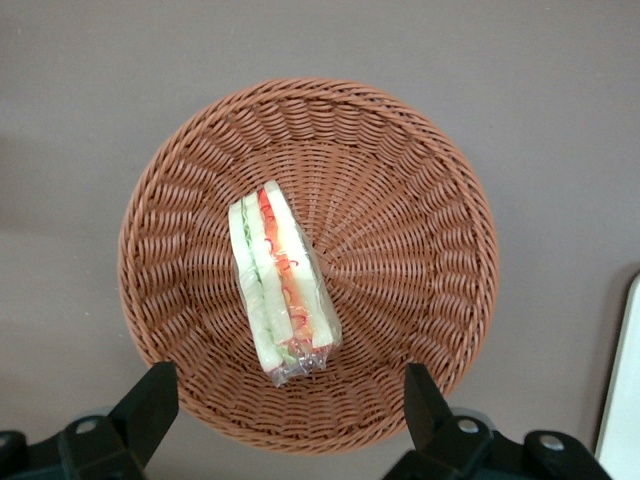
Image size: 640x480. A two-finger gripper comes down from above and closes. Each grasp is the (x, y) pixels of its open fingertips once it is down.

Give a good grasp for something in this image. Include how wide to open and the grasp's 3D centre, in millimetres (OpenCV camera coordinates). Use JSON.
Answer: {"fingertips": [[229, 292], [325, 253]], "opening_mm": 71, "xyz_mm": [-31, 19, 265]}

